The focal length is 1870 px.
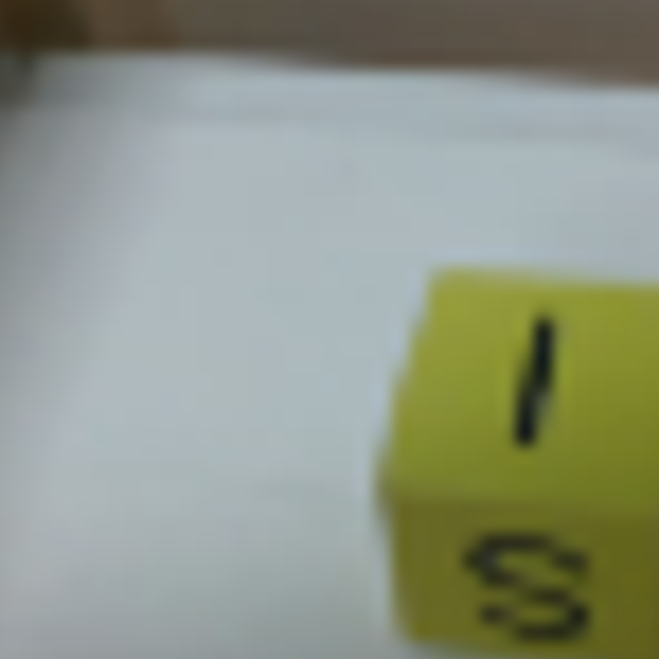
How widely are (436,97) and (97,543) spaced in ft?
0.30

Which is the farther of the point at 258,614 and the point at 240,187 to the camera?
the point at 240,187

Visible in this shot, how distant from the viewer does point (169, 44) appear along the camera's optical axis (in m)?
0.35

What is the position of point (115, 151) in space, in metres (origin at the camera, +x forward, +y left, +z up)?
(0.290, 0.033, 0.027)

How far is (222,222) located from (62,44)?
0.197ft

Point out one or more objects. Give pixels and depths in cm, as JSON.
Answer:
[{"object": "yellow block", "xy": [543, 471], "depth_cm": 19.8}]

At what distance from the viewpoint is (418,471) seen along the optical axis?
0.659ft

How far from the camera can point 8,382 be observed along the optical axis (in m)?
0.26

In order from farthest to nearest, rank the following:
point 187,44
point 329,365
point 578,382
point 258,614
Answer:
point 187,44 > point 329,365 > point 258,614 > point 578,382

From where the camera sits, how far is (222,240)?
0.28 meters

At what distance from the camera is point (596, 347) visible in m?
0.21

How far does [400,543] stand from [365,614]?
0.081ft

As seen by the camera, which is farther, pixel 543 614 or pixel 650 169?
pixel 650 169

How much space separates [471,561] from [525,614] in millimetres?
12

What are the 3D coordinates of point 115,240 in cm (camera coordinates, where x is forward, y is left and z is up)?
(27.7, 3.1, 1.3)

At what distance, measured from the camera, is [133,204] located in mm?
282

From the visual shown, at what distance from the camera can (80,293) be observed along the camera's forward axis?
27.1cm

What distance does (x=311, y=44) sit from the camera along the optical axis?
40.7cm
